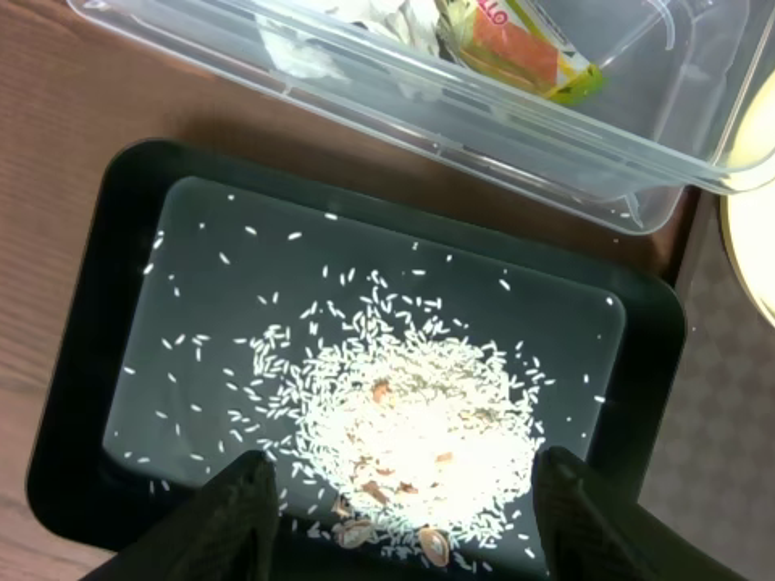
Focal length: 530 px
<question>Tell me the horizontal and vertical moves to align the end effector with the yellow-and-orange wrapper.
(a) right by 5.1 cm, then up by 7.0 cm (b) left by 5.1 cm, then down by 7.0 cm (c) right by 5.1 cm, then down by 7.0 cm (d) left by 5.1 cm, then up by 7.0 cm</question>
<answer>(a)</answer>
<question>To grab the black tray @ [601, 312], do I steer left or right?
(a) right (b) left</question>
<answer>(a)</answer>
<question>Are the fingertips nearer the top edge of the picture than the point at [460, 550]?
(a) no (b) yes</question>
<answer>(b)</answer>
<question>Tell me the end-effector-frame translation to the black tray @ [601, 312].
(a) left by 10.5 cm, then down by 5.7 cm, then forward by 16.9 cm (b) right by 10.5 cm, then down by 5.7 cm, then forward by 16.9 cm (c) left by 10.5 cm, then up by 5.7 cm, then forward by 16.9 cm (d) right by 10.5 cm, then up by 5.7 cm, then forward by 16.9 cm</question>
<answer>(b)</answer>
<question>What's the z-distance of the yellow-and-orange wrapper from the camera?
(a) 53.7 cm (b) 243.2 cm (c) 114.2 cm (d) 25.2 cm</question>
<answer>(d)</answer>
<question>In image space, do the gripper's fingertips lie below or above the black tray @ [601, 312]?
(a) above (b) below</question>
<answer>(b)</answer>
